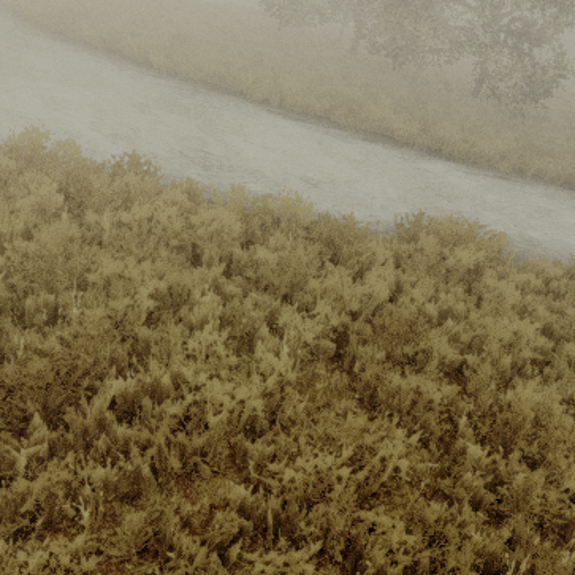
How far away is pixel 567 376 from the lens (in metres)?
5.43

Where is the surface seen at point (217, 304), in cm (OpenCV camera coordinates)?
(-72, 17, 541)

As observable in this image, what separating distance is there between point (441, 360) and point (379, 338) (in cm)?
64

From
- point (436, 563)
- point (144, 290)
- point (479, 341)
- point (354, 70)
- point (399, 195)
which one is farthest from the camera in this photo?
point (354, 70)

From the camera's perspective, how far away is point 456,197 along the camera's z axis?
11035mm

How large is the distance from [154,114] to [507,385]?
32.5 feet

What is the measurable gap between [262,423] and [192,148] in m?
7.54

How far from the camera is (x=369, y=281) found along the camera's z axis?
6155mm

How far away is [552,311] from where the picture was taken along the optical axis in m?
6.69

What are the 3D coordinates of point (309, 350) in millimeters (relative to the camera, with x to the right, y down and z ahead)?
(236, 629, 5134)

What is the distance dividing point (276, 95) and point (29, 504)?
520 inches

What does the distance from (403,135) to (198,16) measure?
15791 mm

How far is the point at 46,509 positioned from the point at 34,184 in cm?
412

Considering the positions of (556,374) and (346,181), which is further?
(346,181)

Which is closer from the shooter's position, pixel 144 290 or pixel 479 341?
pixel 144 290

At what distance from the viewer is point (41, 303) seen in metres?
4.75

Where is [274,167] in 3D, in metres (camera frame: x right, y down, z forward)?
(-0.24, -2.50, 10.41)

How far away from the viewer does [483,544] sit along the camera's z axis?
3456 millimetres

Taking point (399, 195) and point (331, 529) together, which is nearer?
point (331, 529)

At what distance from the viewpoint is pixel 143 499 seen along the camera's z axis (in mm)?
3608

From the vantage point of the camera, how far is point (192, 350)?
467cm

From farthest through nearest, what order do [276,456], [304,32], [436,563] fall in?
[304,32]
[276,456]
[436,563]

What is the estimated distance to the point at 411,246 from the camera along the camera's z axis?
7.05 metres
